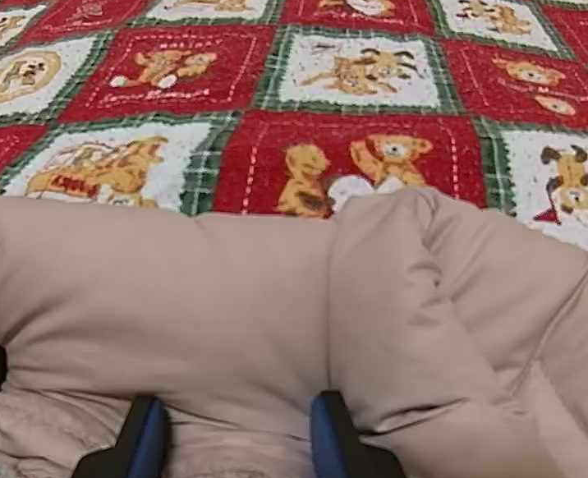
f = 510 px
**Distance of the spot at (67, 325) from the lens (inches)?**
4.7

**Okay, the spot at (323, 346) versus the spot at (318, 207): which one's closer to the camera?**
spot at (323, 346)

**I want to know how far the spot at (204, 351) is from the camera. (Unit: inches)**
4.6

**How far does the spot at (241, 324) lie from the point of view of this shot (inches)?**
4.7

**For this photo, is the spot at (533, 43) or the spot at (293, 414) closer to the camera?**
spot at (293, 414)

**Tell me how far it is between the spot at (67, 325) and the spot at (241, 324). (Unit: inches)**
1.8

